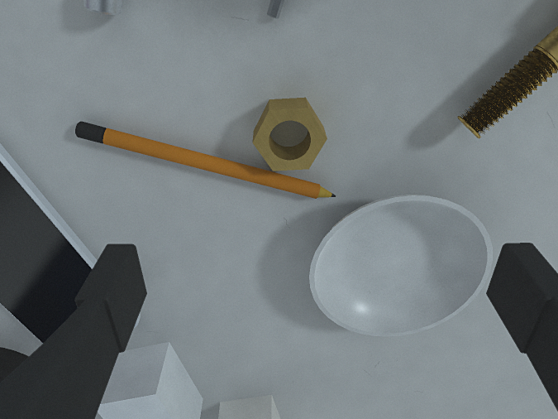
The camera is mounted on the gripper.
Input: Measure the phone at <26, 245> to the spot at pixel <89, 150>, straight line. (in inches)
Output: My estimate is 3 in.
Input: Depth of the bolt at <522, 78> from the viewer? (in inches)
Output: I'd say 8 in.
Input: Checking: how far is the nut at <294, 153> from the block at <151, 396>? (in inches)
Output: ~7 in
